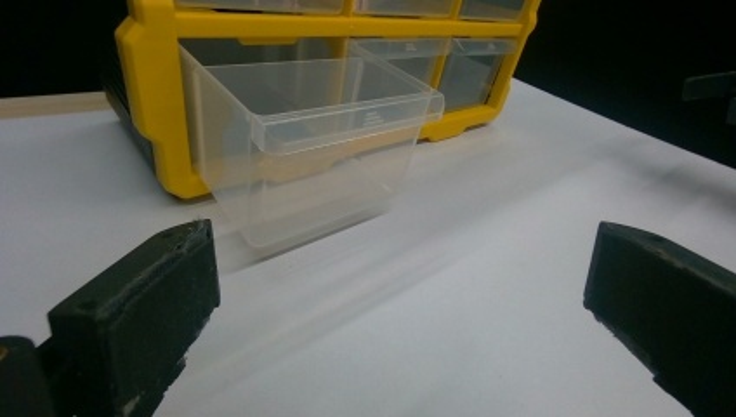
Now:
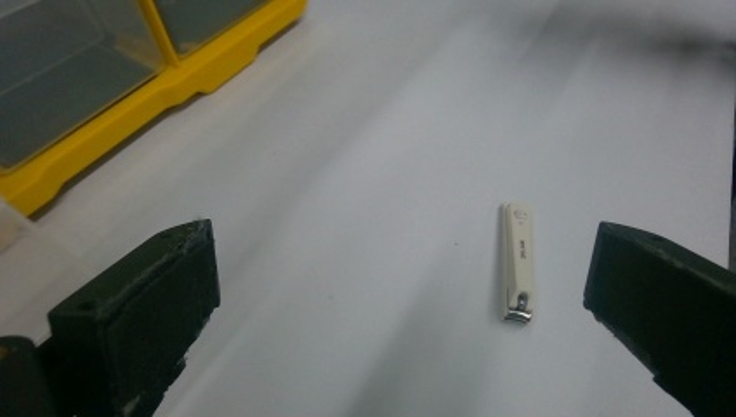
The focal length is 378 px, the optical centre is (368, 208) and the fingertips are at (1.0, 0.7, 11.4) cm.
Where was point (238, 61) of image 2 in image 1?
[453, 131]
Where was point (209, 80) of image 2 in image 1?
[437, 133]
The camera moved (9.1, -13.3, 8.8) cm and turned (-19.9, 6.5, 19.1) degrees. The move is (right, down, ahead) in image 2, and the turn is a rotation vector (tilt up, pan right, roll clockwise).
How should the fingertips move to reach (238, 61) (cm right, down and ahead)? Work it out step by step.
Same point in image 1: (453, 131)
Lens distortion: small
With the camera's turn undone = (453, 131) rotated by (19.9, -6.5, -19.1) degrees = (361, -39)
Shift in x = 361 - 238 = 123 px
Pixels from centre = 361 - 368 = -7 px
Depth = (focal length * move right - pixels from centre * move ahead) / shift = (378 * 9.1 - (-7) * 8.8) / 123 = (3439.8 - (-61.6)) / 123 = 3501.4 / 123 = 28.5 cm
Right of the camera = (x - centre x) * depth / focal length = (238 - 368) * 28.5 / 378 = -9.8 cm
Down from the camera = (y - centre y) * depth / focal length = (61 - 208) * 28.5 / 378 = -11.1 cm
From the fingertips = (right, down, depth) - fingertips = (-9.8, -11.1, 28.5) - (1.0, 0.7, 11.4) = (-10.8, -11.8, 17.1) cm
Between the fingers? no
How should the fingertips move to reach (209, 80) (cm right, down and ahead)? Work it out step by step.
Same point in image 1: (437, 133)
Lens distortion: small
With the camera's turn undone = (437, 133) rotated by (19.9, -6.5, -19.1) degrees = (345, -31)
Shift in x = 345 - 209 = 136 px
Pixels from centre = 345 - 368 = -23 px
Depth = (focal length * move right - pixels from centre * move ahead) / shift = (378 * 9.1 - (-23) * 8.8) / 136 = (3439.8 - (-202.4)) / 136 = 3642.2 / 136 = 26.8 cm
Right of the camera = (x - centre x) * depth / focal length = (209 - 368) * 26.8 / 378 = -11.3 cm
Down from the camera = (y - centre y) * depth / focal length = (80 - 208) * 26.8 / 378 = -9.1 cm
From the fingertips = (right, down, depth) - fingertips = (-11.3, -9.1, 26.8) - (1.0, 0.7, 11.4) = (-12.3, -9.8, 15.4) cm
Between the fingers? no
